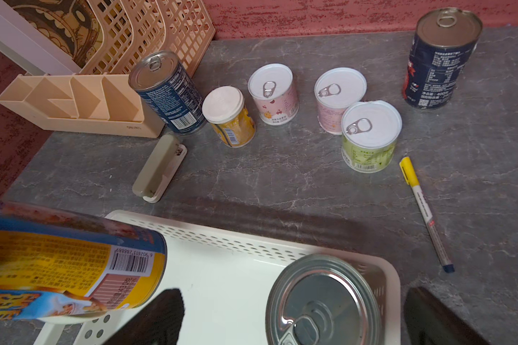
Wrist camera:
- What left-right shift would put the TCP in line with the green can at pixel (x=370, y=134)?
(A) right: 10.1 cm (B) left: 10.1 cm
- A
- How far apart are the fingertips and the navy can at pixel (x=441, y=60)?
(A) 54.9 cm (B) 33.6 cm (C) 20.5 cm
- B
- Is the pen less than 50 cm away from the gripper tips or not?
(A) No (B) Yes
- B
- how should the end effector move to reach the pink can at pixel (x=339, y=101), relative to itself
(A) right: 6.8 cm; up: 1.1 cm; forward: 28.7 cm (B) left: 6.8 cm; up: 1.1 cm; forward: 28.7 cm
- A
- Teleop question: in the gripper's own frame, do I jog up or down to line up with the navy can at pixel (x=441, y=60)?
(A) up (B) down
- A
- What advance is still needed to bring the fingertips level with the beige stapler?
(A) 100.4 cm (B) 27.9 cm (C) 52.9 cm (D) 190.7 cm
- B
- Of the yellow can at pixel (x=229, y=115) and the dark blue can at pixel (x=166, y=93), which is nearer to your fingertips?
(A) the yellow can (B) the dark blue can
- A
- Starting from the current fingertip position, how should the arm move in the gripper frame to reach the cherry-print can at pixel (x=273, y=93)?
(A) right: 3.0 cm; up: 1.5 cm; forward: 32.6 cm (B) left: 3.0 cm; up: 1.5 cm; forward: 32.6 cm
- B
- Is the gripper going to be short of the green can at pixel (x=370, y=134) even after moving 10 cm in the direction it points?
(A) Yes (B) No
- A
